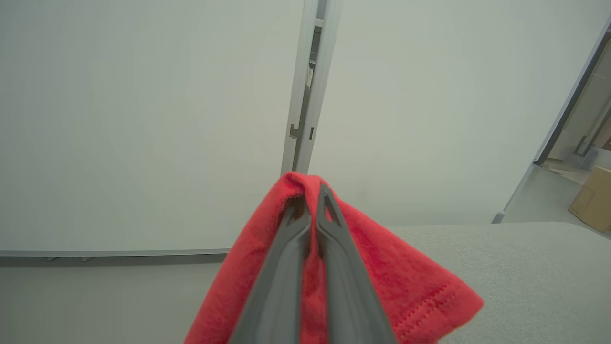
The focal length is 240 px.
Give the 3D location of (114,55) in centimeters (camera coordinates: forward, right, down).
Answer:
(48.7, -41.8, -29.0)

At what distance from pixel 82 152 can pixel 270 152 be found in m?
0.475

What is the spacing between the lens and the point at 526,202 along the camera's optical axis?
1809mm

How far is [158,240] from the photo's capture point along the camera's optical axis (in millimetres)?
724

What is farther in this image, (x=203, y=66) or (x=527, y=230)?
(x=527, y=230)

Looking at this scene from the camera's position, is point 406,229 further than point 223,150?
No

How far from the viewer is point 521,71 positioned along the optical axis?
702mm

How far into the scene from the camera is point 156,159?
617mm

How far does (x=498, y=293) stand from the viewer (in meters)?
0.385

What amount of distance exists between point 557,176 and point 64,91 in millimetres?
4409

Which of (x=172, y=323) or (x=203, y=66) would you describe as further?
(x=172, y=323)

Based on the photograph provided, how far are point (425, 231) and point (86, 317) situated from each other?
0.913 metres

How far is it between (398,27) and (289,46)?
0.919ft

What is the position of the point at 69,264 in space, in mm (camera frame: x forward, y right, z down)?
(723, -777, 247)

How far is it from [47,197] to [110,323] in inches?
14.95

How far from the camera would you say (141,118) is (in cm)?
56.6

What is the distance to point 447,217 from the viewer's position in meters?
0.937

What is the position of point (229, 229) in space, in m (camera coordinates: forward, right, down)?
(0.760, -0.252, 0.128)

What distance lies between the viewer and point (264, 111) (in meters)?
0.623

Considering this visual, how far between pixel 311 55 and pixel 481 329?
2.123ft

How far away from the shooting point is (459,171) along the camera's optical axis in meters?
0.839
